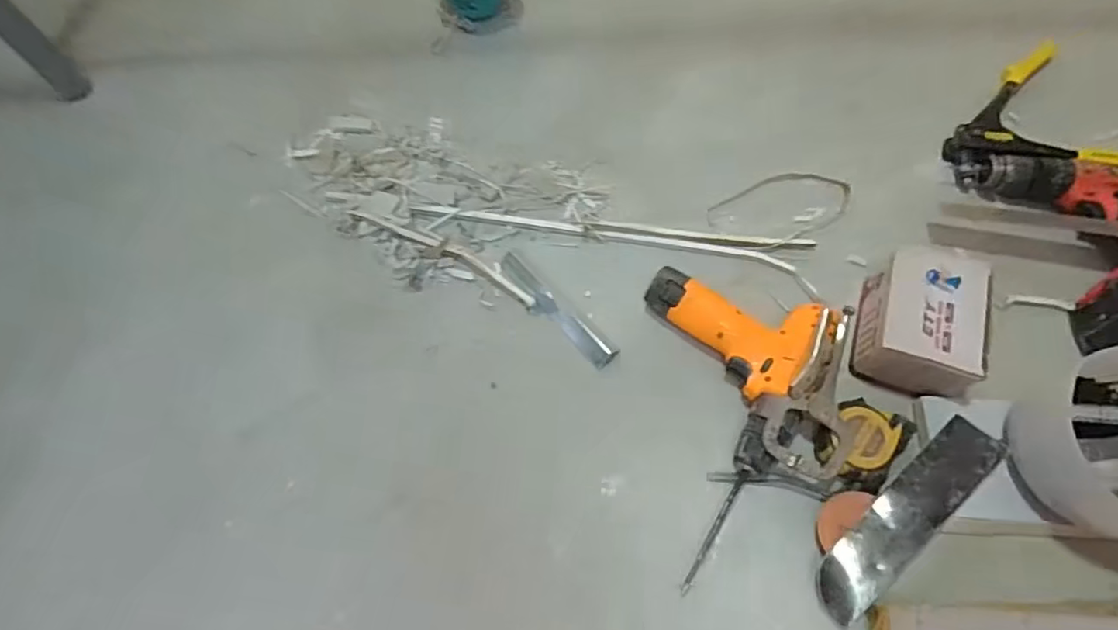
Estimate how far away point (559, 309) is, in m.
0.662
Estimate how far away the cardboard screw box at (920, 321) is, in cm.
59.8
